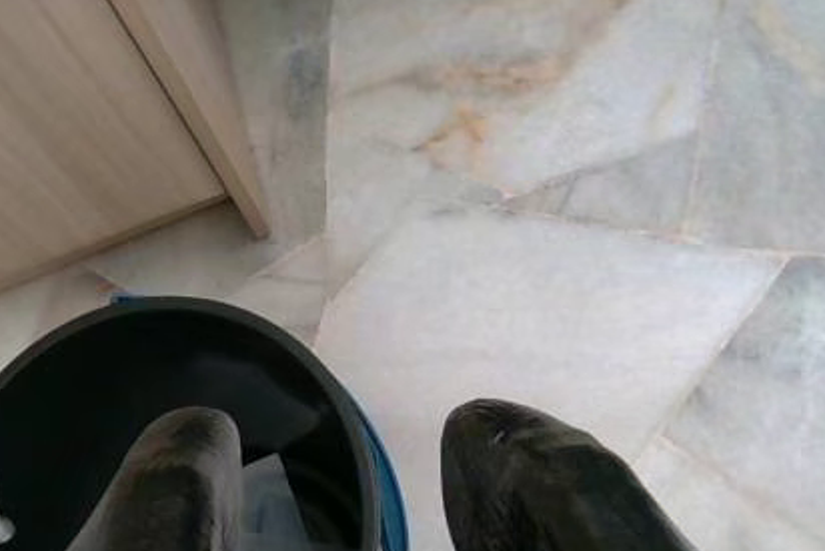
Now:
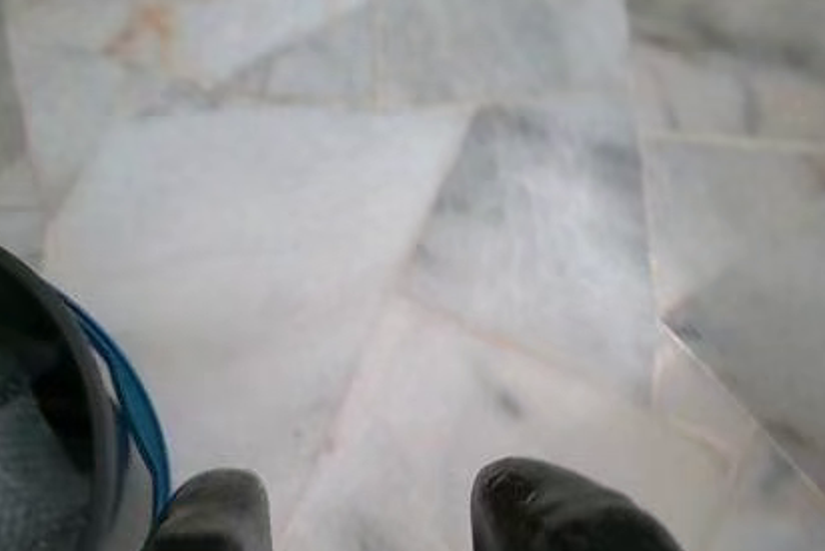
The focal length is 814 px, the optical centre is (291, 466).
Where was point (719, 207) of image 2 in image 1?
out of view
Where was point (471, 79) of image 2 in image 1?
[791, 226]
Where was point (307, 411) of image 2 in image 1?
hidden
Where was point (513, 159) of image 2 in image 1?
[824, 318]
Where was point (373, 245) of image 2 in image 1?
[648, 380]
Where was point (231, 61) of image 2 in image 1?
[536, 173]
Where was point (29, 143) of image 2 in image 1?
[326, 223]
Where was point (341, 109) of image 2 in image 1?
[641, 237]
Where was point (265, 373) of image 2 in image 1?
hidden
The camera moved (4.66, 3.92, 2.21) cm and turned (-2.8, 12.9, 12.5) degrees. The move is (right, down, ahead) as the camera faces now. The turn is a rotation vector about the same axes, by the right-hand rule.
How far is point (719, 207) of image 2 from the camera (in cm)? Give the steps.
Match in image 1: out of view, so can't triangulate
Depth: about 70.6 cm
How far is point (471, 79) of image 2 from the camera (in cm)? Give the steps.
Match in image 1: (791, 226)
Lens distortion: small
With the camera's turn undone = (791, 226) rotated by (2.8, -12.9, -12.5) degrees = (513, 131)
Disparity in y = 131 - 79 = 52 px
Pixels from centre = 131 - 466 = -335 px
Depth = (focal length * move down - pixels from centre * move ahead) / disparity = (814 * 3.92 - (-335) * 2.21) / 52 = (3190.88 - (-740.35)) / 52 = 3931.23 / 52 = 75.6 cm
